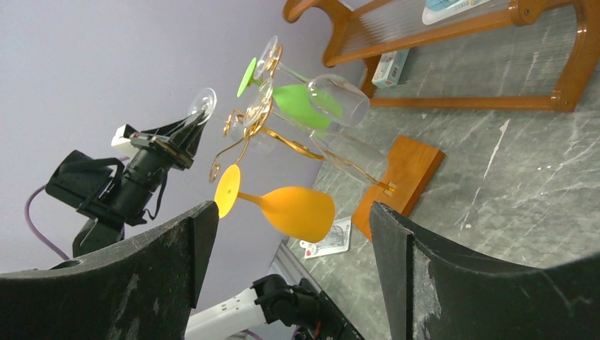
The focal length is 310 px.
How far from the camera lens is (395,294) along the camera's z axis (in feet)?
0.347

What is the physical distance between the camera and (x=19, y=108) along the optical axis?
666 mm

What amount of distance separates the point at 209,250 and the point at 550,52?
556 mm

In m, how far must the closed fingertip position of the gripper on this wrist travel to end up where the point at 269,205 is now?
0.299

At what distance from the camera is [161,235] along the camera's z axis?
9.5cm

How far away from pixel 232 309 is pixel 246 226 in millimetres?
330

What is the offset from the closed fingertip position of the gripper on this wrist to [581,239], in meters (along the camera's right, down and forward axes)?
(0.314, 0.060, 0.191)

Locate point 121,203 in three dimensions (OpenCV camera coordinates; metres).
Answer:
(-0.279, 0.053, 0.461)

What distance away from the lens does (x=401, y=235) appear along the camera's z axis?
9.9 cm

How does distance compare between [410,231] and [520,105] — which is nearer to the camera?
[410,231]

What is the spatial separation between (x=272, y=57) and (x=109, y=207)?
0.327 meters

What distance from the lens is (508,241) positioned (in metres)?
0.403

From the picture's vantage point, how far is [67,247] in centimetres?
74.8

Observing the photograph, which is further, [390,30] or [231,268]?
[231,268]

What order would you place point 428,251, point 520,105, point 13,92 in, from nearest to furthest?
point 428,251, point 520,105, point 13,92

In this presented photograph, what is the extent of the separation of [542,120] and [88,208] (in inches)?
25.91

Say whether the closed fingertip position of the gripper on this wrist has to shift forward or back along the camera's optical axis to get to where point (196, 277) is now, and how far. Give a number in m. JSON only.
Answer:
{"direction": "back", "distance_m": 0.030}

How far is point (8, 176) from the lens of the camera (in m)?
0.680

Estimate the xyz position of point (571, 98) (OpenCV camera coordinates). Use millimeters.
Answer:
(341, -89, 389)

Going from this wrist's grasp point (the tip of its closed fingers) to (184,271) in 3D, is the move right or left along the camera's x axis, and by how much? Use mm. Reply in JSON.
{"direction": "left", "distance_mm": 37}

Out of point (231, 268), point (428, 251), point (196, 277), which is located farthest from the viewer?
point (231, 268)

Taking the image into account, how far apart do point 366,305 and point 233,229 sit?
455 millimetres

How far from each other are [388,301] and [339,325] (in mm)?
542

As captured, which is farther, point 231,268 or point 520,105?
point 231,268

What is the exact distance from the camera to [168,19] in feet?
2.391

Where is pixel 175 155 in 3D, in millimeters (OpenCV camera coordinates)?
(-206, -21, 486)

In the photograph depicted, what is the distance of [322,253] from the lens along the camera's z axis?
0.742 metres
